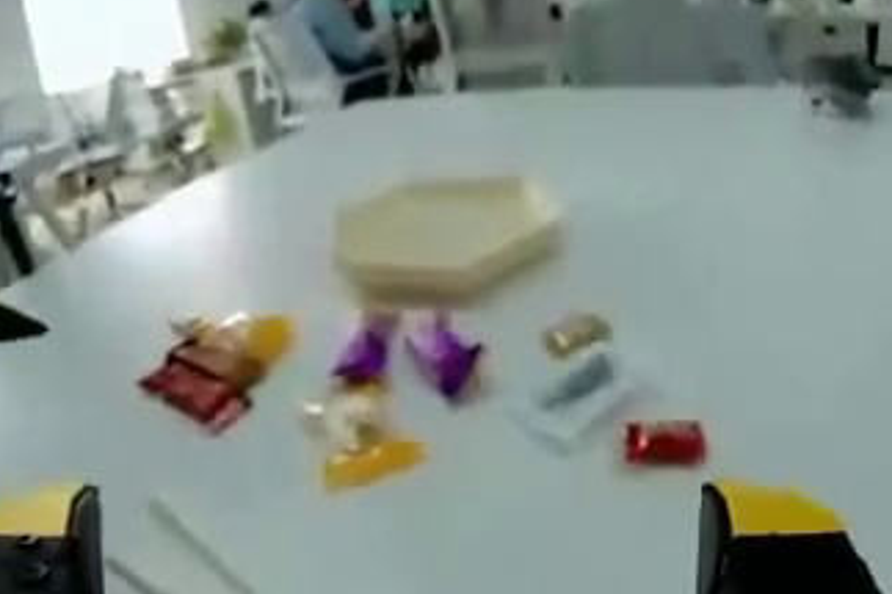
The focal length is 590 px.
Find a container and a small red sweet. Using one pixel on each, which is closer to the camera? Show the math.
Container: pixel (451, 233), depth ≈ 55.0 cm
Small red sweet: pixel (664, 443), depth ≈ 25.5 cm
Compare the depths: 25.5 < 55.0
Answer: small red sweet
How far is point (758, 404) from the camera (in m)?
0.270
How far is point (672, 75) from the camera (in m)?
1.146
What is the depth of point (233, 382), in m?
0.377
